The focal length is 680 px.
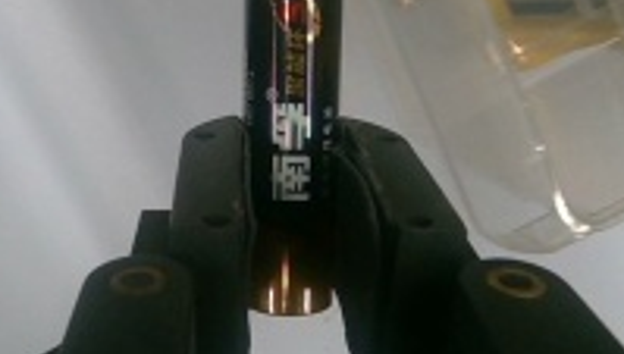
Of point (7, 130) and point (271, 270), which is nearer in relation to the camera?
point (271, 270)

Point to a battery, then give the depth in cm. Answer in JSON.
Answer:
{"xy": [293, 104], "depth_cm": 10.4}

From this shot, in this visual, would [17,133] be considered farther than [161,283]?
Yes

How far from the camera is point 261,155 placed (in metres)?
0.11

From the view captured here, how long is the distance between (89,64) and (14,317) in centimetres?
11.7

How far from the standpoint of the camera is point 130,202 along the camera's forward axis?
292 mm

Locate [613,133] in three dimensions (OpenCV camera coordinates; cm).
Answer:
(14.4, -2.2, 34.6)

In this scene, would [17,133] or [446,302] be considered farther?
[17,133]

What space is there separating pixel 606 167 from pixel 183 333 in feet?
1.06

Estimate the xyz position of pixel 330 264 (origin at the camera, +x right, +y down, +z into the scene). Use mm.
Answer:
(3, 14, 112)

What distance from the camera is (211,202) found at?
0.09 m

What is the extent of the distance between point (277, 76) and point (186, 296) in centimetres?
4.3

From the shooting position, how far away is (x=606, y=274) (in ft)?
1.18

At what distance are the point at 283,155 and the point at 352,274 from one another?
0.073 feet

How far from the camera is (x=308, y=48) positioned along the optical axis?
0.333 feet

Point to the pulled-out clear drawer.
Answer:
(575, 79)

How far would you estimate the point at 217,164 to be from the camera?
96 millimetres

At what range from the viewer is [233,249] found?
0.08 m

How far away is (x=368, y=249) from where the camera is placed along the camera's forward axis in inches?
3.45
